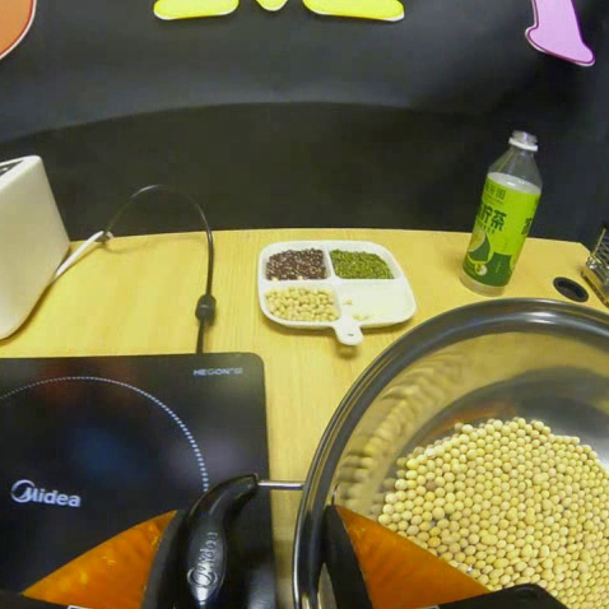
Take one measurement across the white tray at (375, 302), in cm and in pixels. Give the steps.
Actual size: about 15.5 cm
Opposite edges: (259, 292), (412, 292)
Size in the image = 412 - 259 = 153 px
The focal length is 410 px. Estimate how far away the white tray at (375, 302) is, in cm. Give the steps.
Distance = focal length * actual size / size in the image = 410 * 15.5 / 153 = 41.5 cm
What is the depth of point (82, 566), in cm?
9.4
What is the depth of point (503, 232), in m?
0.339
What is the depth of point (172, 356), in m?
0.290
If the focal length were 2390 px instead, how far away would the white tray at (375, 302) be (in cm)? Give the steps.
Distance = focal length * actual size / size in the image = 2390 * 15.5 / 153 = 242.1 cm
